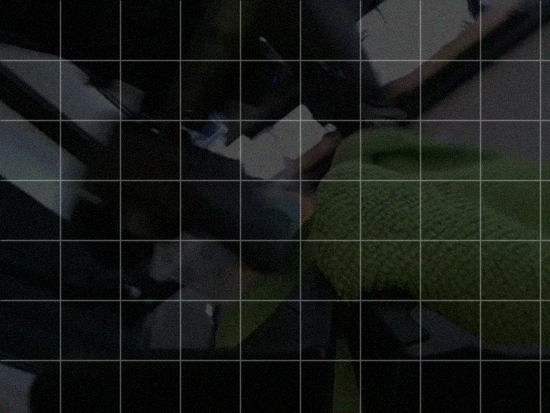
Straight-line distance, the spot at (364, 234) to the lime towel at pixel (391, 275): 0.01 m.
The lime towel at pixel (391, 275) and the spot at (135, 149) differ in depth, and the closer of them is the lime towel at pixel (391, 275).
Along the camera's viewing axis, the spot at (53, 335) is 2.16 m out.
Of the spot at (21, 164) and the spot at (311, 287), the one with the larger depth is the spot at (21, 164).
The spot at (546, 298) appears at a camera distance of 0.08 m.
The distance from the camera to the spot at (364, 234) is 0.09 m.
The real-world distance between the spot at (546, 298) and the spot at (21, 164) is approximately 3.30 m.
